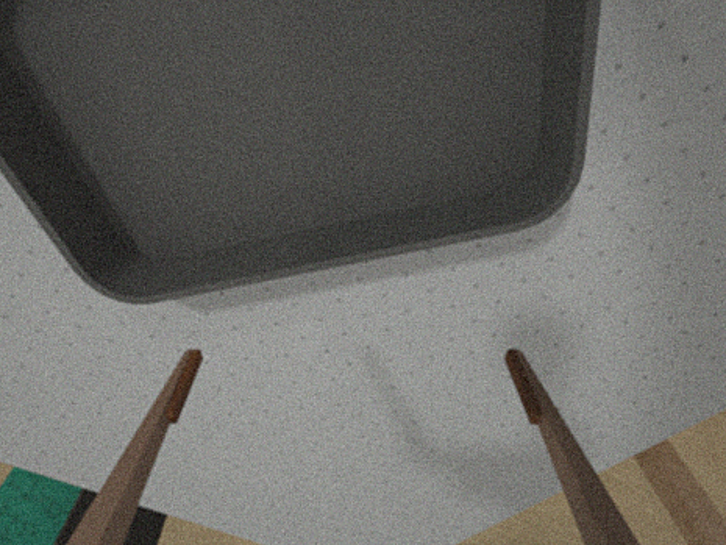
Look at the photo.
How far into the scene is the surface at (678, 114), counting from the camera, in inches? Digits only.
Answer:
8.5
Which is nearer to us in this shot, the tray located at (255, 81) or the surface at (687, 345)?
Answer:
tray located at (255, 81)
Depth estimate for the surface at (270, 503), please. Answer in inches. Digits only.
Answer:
16.0
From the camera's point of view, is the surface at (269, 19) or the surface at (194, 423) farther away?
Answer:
surface at (194, 423)
